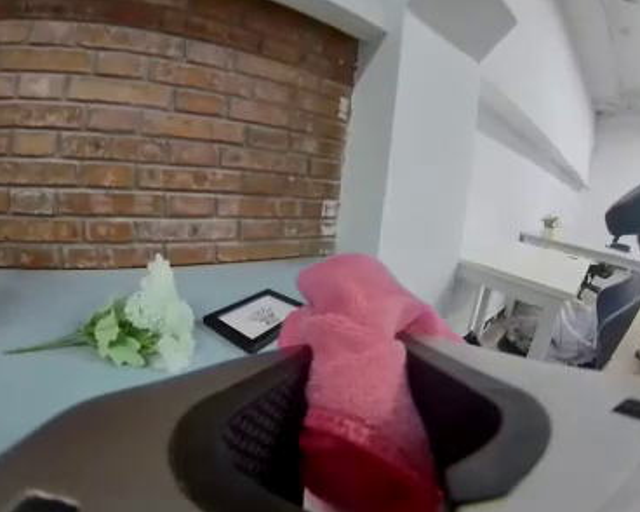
How far is the cloth at (x=360, y=316) from me, looking through this camera? Tell me briefly.

About 9.3 cm.

How much more distant from the viewpoint is point (x=562, y=309) than point (x=140, y=302)? Tell me briefly.

32.4 cm, approximately.

Which of these two is further from the camera: point (x=242, y=389), point (x=580, y=169)? Tell me briefly.

Farther: point (x=580, y=169)

Depth of point (x=510, y=237) from the viewer? Tell me briefly.

About 159.5 cm from the camera.

what depth is point (x=214, y=220) at
Tell me briefly.

Close to 60.8 cm.

Report the depth value at point (x=498, y=145). Tell me briefly.

It's about 121.0 cm away.

